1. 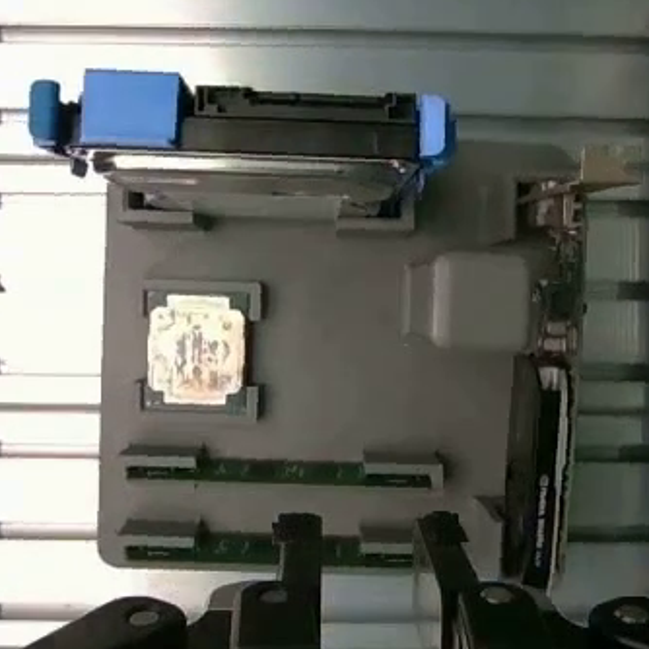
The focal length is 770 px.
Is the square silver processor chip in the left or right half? left
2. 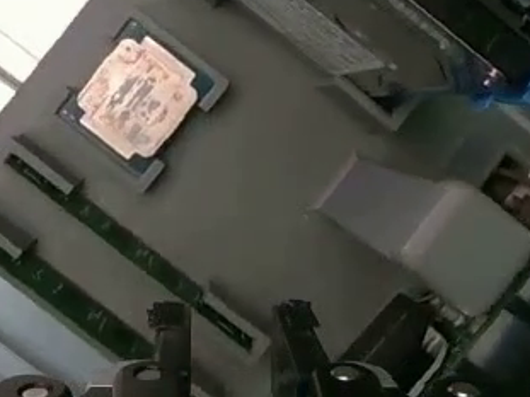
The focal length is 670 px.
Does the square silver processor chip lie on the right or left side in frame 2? left
